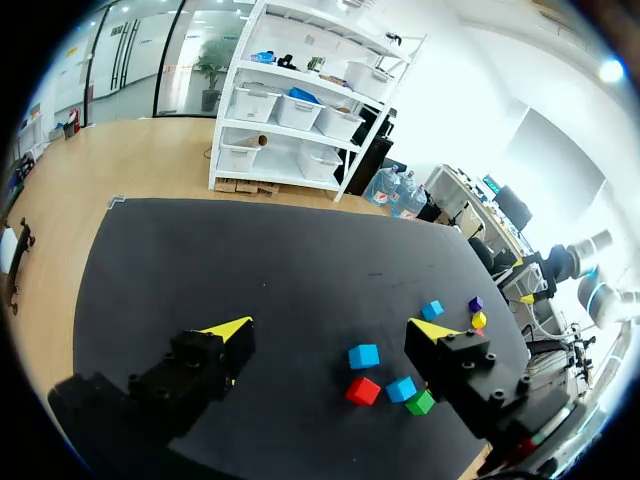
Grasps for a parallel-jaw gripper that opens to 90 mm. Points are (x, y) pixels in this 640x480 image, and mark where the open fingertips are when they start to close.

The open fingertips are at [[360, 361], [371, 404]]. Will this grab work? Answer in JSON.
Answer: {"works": false, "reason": "finger_hits_object"}

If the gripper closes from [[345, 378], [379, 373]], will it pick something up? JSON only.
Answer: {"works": false, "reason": "slips"}

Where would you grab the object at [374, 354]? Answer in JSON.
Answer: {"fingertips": [[354, 341], [362, 377]]}

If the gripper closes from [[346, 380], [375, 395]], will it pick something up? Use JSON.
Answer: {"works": true}

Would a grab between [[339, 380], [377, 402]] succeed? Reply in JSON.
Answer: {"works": true}

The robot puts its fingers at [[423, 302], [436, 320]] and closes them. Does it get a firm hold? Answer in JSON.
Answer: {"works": true}

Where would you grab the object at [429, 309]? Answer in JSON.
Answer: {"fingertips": [[416, 302], [441, 321]]}

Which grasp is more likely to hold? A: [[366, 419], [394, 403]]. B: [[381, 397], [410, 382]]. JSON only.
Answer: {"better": "B", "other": "finger_hits_object"}

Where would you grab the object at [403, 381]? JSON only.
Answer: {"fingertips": [[389, 378], [398, 406]]}

